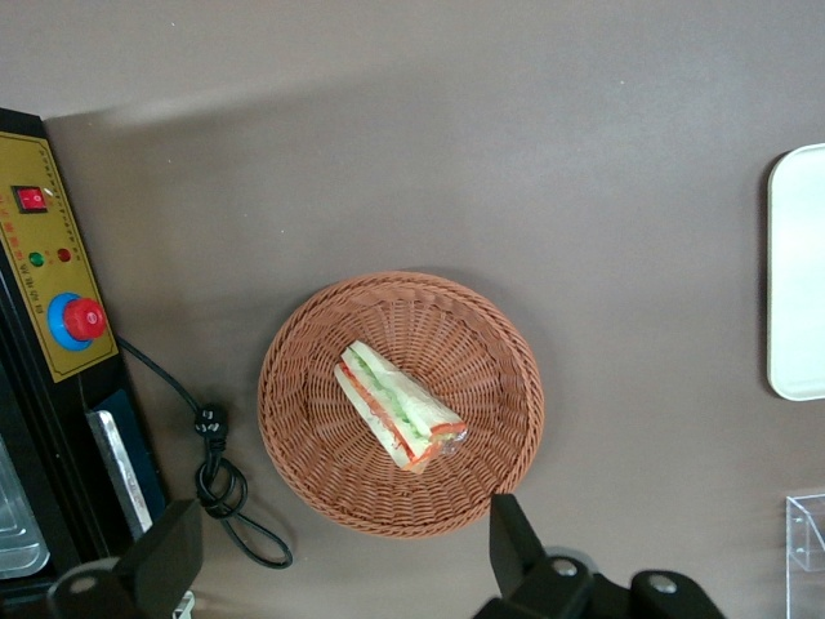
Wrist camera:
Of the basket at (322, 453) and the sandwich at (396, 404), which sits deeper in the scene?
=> The basket lies farther out.
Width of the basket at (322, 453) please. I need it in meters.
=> roughly 0.292 meters
